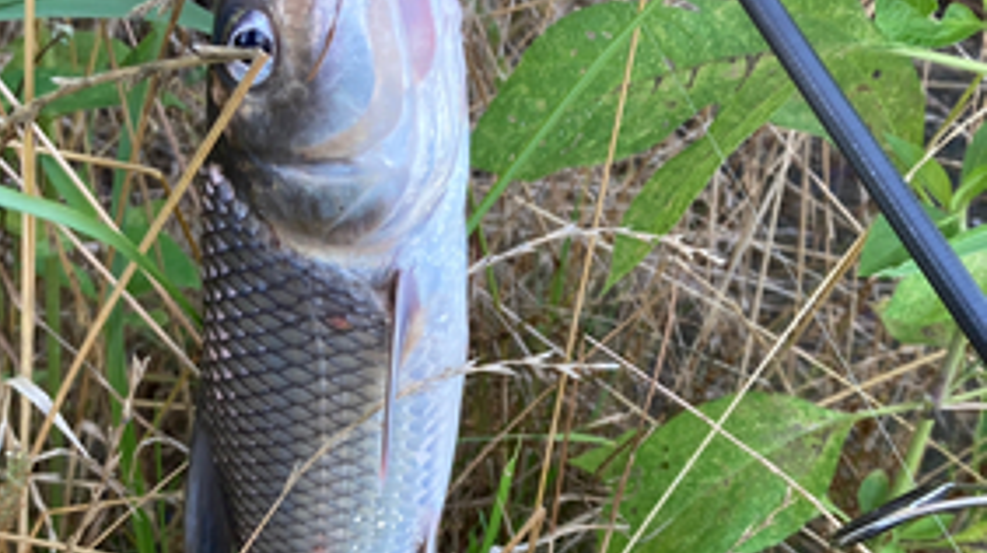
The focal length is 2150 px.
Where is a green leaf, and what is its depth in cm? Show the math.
Position in the image: (684, 75)
Edge pixels: (481, 120), (876, 33)
Apparent size = sqrt((876 - 481)^2 + (120 - 33)^2) = 404 px
Real size: about 9.0 cm
Depth = focal length * real size / apparent size = 2150 * 9.0 / 404 = 47.9 cm
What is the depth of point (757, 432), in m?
0.513
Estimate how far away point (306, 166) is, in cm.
45.0
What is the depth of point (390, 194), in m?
0.448
